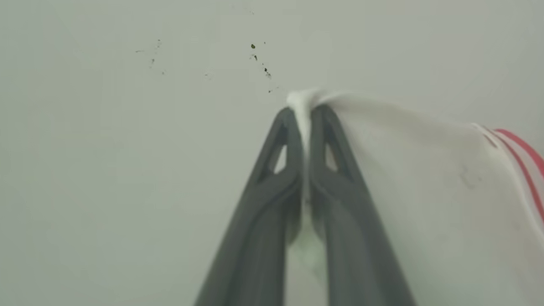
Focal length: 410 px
**Question:** Estimate the distance from the camera to the spot at pixel (19, 152).
**Answer:** 40.4 cm.

**Question:** Can you tell how far the spot at pixel (111, 211) is from the camera?
**Answer:** 40.9 cm, roughly.

**Question:** How far is the spot at pixel (54, 158) to the spot at pixel (0, 295)?
**Answer:** Roughly 13.6 cm in a straight line.

**Question:** depth from camera for the spot at pixel (54, 158)
**Answer:** The depth is 40.3 cm.

**Question:** Please compute the straight-line distance between the spot at pixel (111, 211) and the spot at pixel (124, 244).
**Answer:** That's roughly 3.3 cm.

